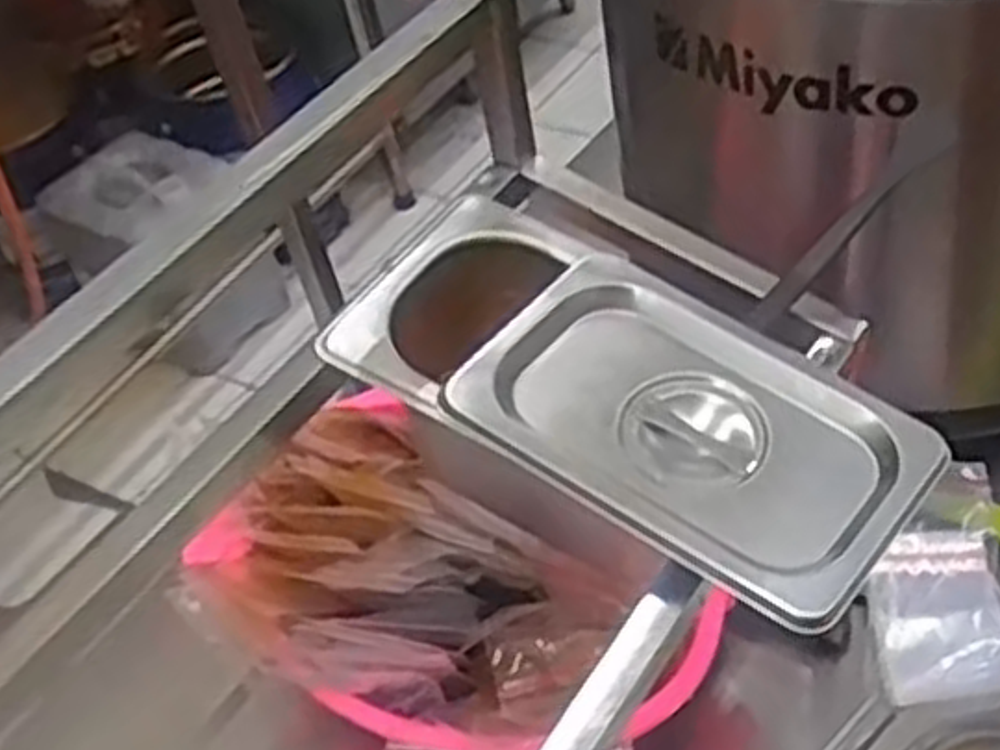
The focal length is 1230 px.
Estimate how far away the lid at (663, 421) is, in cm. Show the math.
Opposite edges: (508, 320), (886, 550)
True size ≈ 16.8 cm
Size in pixels = √((886 − 508)² + (550 − 320)²) = 442 px
Depth = focal length × true size ÷ size in pixels = 1230 × 16.8 ÷ 442 = 46.8 cm
